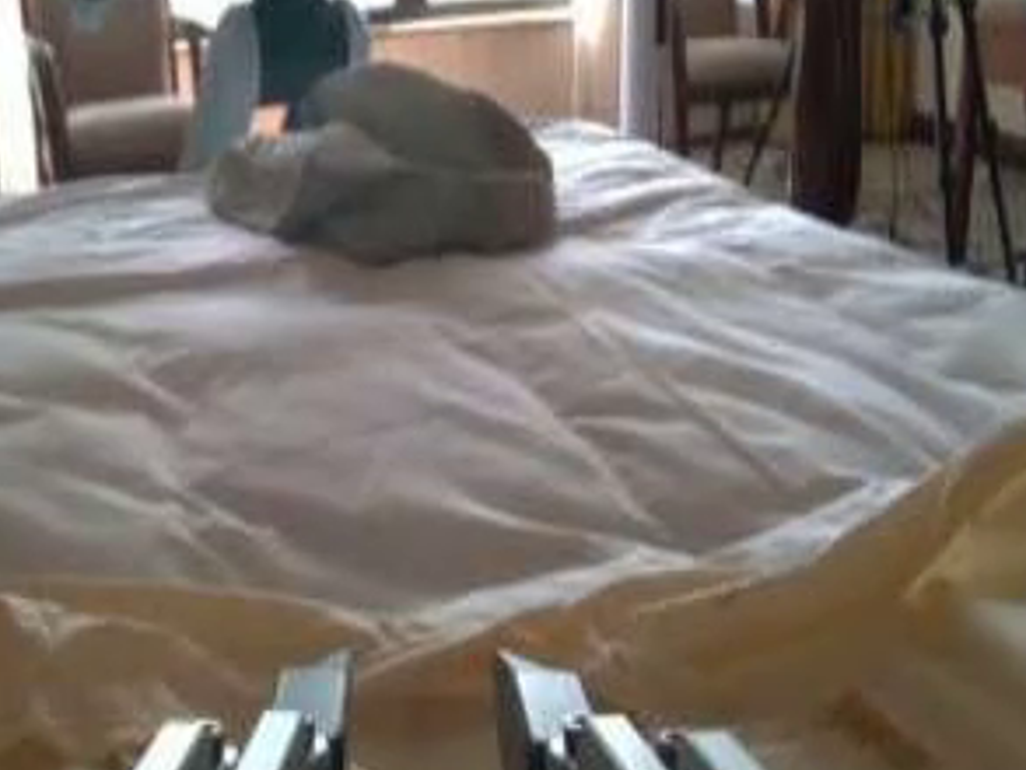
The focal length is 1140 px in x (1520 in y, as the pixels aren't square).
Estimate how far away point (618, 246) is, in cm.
121.6
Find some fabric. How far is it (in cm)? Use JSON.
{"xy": [407, 169], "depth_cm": 130.0}
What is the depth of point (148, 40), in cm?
374.1
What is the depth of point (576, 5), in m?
4.863
